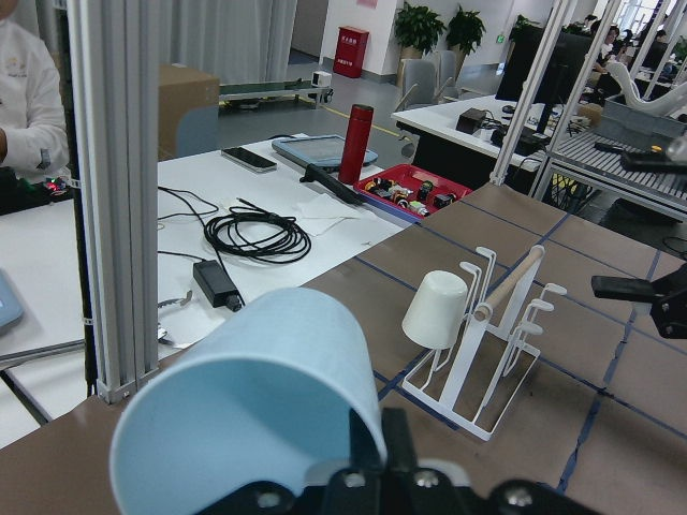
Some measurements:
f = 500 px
Query: For the surface at <442, 133> and the surface at <73, 318>, which is farther from the camera?
(1) the surface at <442, 133> (2) the surface at <73, 318>
Result: 1
Query: Where along the depth axis is the surface at <151, 437>, counting from the camera?
(1) 30.5 cm (2) 15.2 cm
Result: 2
Query: The surface at <349, 263> — depth?
(1) 26.8 cm (2) 93.6 cm (3) 50.1 cm (4) 175.0 cm
Result: 2
Query: does the surface at <223, 249> exceed 68 cm in distance from the camera
(1) Yes (2) No
Result: 1
Query: Does the surface at <363, 464> lie farther from the camera than the surface at <291, 335>?
(1) Yes (2) No
Result: 2
